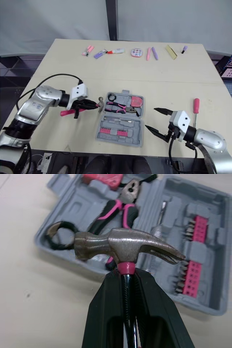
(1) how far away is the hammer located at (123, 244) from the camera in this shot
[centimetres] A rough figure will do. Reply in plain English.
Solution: 9 centimetres from the camera.
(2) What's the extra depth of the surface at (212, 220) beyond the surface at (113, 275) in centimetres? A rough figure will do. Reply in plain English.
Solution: Close to 13 centimetres.
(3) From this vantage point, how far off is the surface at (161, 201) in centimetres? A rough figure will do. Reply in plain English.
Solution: It's 22 centimetres away.
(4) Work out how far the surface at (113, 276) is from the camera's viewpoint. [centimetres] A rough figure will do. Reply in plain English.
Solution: Roughly 9 centimetres from the viewpoint.
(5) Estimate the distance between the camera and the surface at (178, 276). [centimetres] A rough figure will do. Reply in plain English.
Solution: It's 18 centimetres away.
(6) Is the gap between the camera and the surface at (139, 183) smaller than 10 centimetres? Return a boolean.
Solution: False
